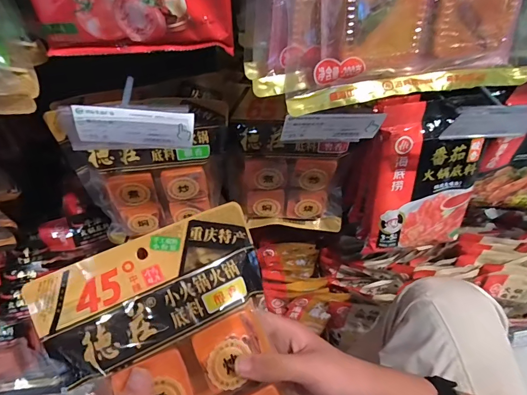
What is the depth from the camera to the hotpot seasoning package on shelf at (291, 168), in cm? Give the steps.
Edge pixels: (250, 90), (250, 228)
True size parallel to the image plane ≈ 19.2 cm
Apparent size = 228 − 90 = 138 px
Focal length ≈ 370 px
Distance = focal length × true size / apparent size = 370 × 19.2 / 138 = 51.5 cm
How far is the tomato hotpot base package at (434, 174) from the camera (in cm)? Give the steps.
Edge pixels: (425, 101), (425, 245)
True size parallel to the image plane ≈ 19.3 cm
Apparent size = 245 − 101 = 144 px
Distance = focal length × true size / apparent size = 370 × 19.3 / 144 = 49.6 cm
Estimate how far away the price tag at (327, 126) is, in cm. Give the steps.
Edge pixels: (283, 127), (380, 127)
True size parallel to the image plane ≈ 9.2 cm
Apparent size = 380 − 283 = 97 px
Distance = focal length × true size / apparent size = 370 × 9.2 / 97 = 35.1 cm
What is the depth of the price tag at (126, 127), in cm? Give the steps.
Edge pixels: (61, 125), (194, 125)
True size parallel to the image plane ≈ 11.5 cm
Apparent size = 194 − 61 = 133 px
Distance = focal length × true size / apparent size = 370 × 11.5 / 133 = 32.0 cm
